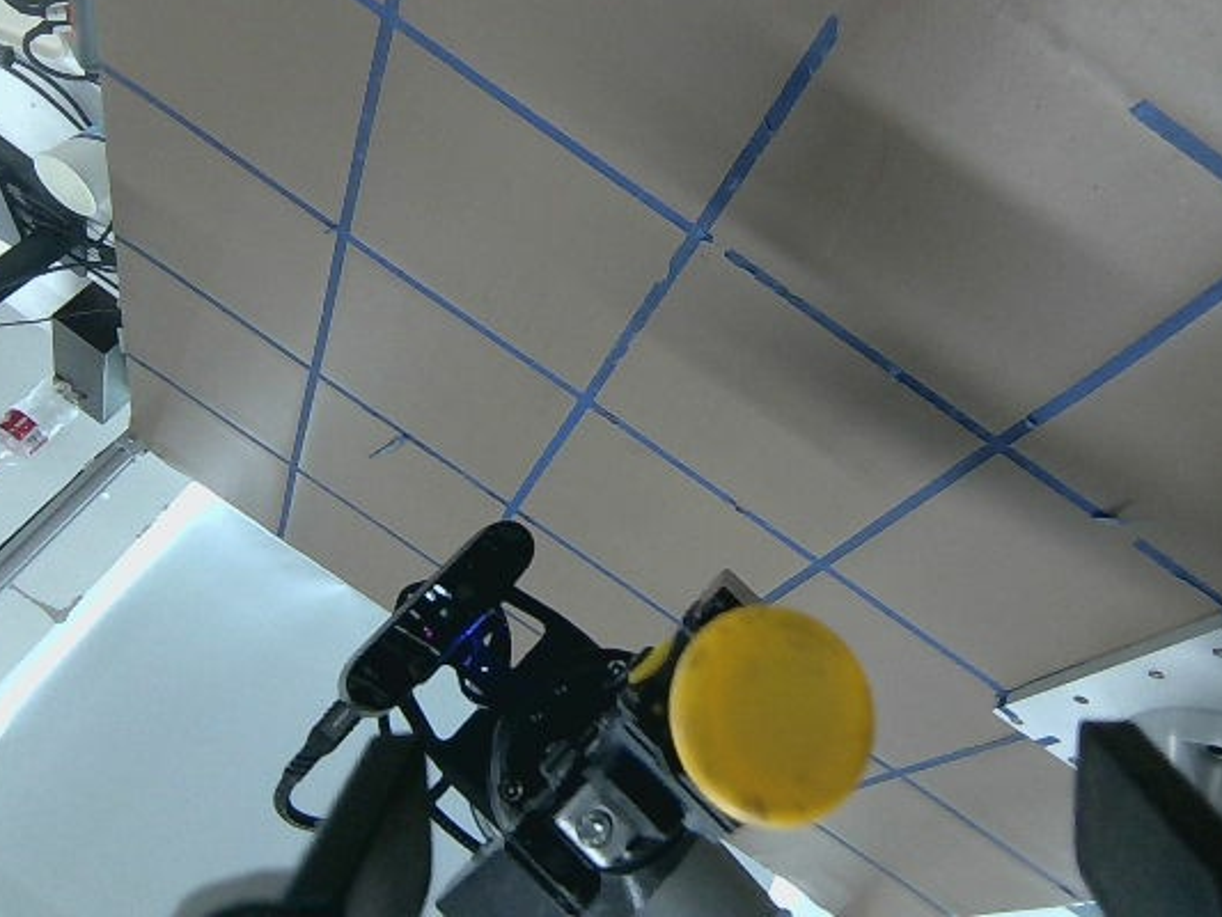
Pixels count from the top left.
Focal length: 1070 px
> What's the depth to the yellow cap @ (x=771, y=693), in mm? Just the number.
240
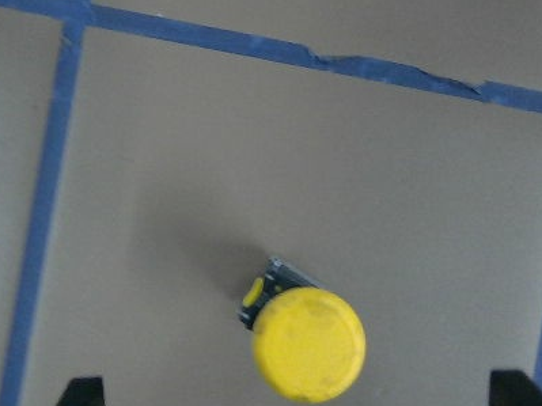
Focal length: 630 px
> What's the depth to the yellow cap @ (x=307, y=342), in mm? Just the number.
216
